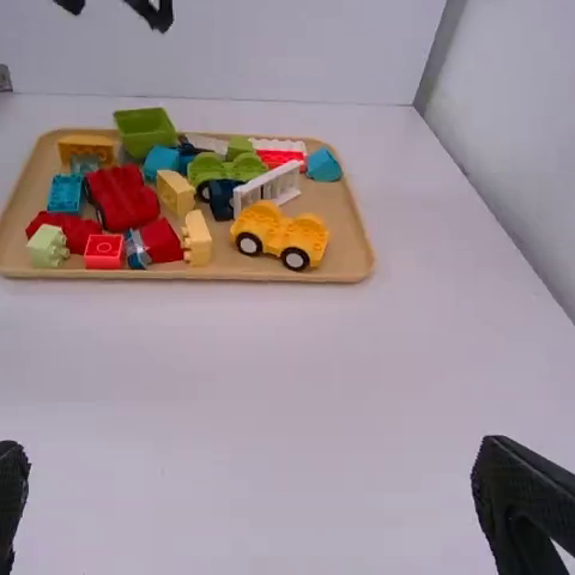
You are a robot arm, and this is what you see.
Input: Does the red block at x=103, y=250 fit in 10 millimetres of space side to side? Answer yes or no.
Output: No.
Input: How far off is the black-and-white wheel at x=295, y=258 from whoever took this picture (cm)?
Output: Roughly 45.6 centimetres from the viewpoint.
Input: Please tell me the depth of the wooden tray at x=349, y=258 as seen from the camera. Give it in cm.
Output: 48.8 centimetres or so.
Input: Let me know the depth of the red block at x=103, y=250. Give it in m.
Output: About 0.436 metres from the camera.
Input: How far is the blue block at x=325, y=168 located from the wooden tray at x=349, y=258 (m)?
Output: approx 0.146 metres
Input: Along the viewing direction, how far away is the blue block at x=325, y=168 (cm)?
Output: 57.5 centimetres.
